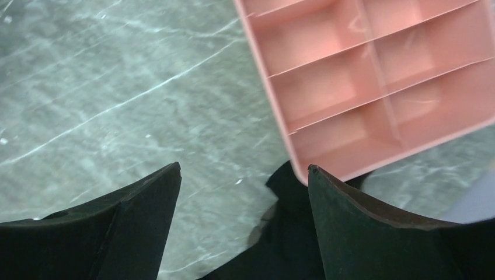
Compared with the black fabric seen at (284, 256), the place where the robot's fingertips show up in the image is higher.
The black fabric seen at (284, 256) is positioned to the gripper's right.
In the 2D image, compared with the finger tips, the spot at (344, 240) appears lower.
